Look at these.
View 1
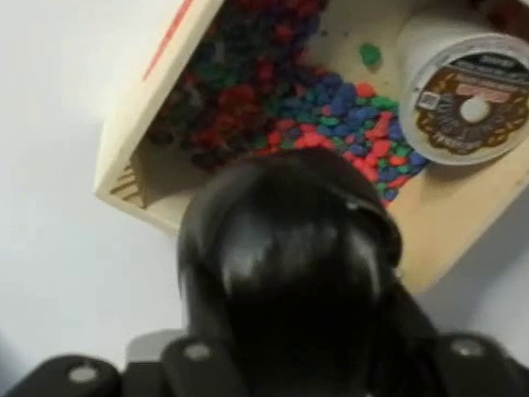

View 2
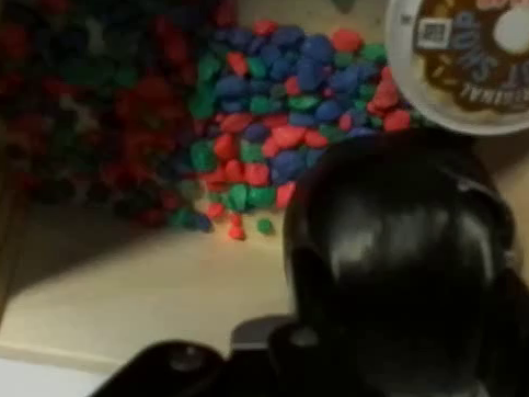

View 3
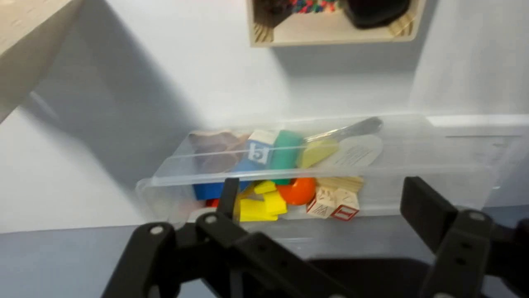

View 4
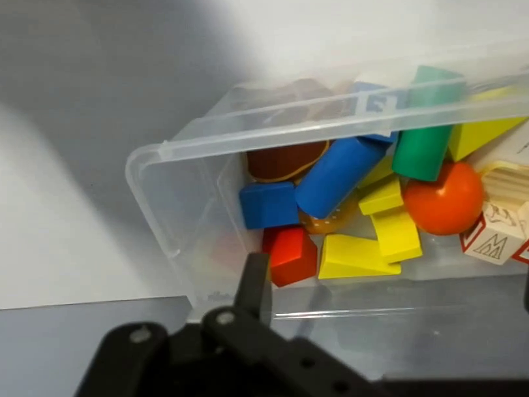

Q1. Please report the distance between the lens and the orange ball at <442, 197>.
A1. 29.2 cm

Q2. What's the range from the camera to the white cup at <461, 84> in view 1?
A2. 27.9 cm

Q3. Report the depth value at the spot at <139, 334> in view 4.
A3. 10.8 cm

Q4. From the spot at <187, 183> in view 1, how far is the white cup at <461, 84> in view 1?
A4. 10.9 cm

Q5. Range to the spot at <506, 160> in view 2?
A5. 19.0 cm

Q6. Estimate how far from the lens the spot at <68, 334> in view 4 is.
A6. 49.0 cm

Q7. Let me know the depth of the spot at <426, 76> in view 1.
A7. 27.7 cm

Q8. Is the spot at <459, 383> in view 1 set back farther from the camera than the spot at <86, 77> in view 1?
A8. no

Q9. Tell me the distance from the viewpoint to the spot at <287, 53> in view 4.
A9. 30.1 cm

